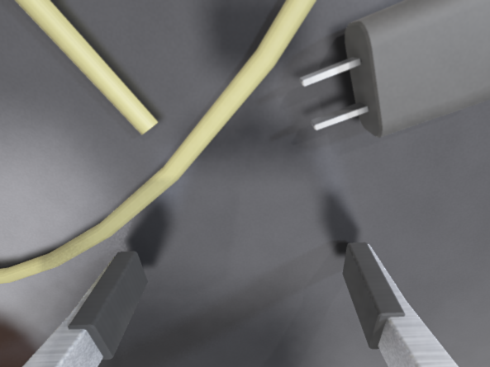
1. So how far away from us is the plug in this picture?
6.3 cm
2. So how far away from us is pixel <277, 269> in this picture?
12.2 cm
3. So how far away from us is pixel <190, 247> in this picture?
11.4 cm
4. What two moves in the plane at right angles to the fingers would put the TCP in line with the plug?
4.8 cm right and 7.8 cm up
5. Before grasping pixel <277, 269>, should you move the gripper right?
yes
